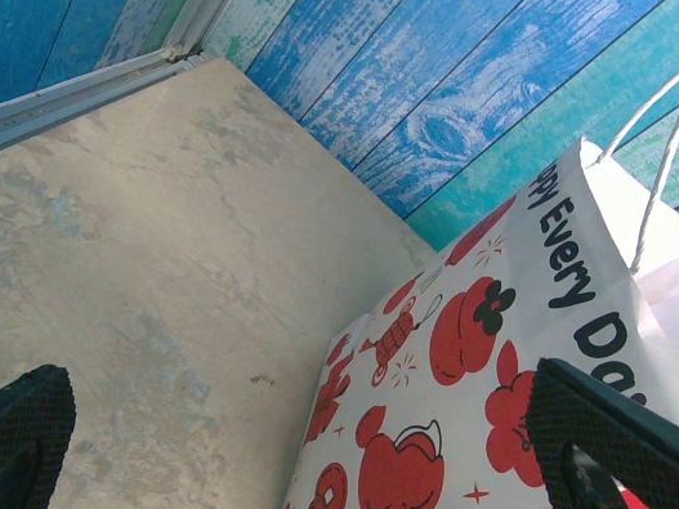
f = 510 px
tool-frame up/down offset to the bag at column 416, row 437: 128mm down
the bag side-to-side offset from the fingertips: 55mm to the right
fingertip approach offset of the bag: 94mm
